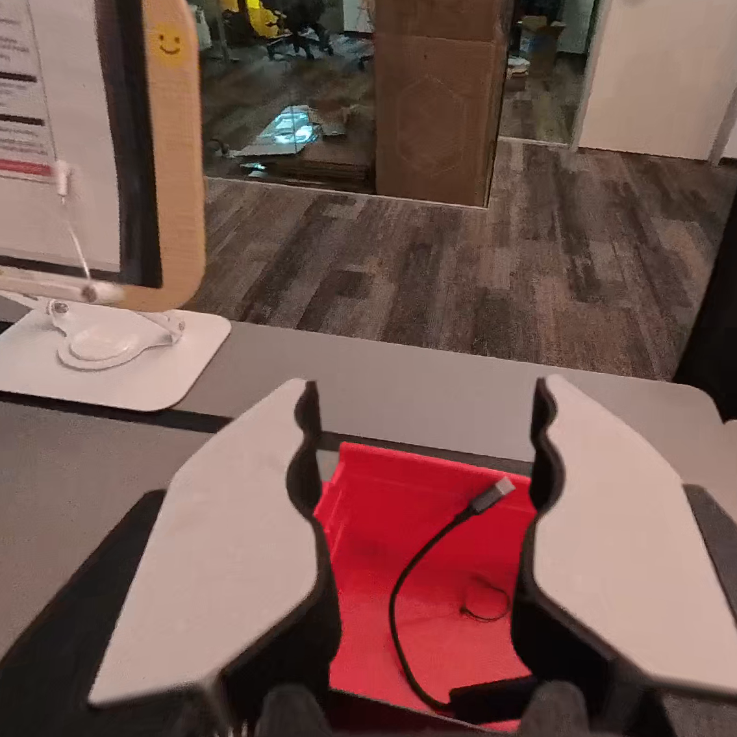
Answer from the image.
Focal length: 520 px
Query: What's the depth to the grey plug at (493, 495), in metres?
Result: 0.323 metres.
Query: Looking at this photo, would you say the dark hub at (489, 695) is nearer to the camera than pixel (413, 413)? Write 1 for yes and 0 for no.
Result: 1
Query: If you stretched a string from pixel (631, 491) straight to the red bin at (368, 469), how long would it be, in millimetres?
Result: 282 millimetres.
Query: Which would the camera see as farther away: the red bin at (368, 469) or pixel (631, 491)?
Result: The red bin at (368, 469).
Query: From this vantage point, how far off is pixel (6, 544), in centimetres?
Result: 42.0 centimetres.
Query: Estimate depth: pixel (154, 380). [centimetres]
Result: 56.3 centimetres.
